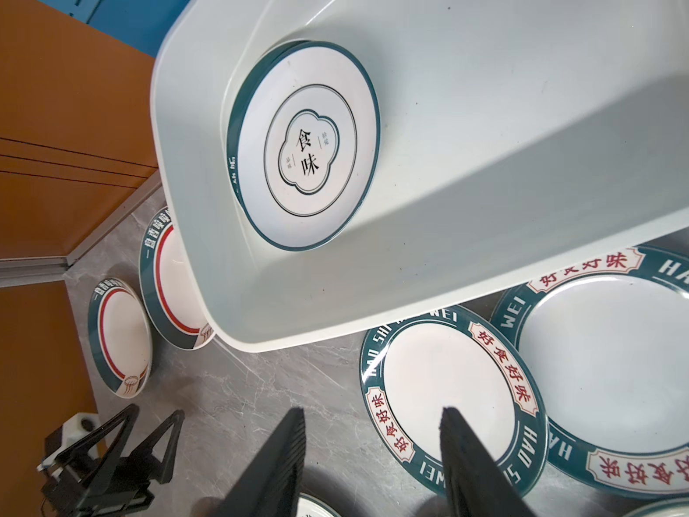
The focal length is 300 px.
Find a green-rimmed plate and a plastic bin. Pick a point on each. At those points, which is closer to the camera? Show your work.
Green-rimmed plate: at (169, 294), depth ≈ 47.2 cm
Plastic bin: at (581, 126), depth ≈ 23.1 cm
Comparison: 23.1 < 47.2
Closer: plastic bin
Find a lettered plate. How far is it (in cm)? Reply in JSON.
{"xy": [438, 360], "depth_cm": 28.4}
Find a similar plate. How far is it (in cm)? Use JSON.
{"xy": [304, 115], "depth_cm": 31.9}
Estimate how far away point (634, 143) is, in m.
0.218
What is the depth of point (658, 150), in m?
0.213
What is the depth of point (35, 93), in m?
0.320
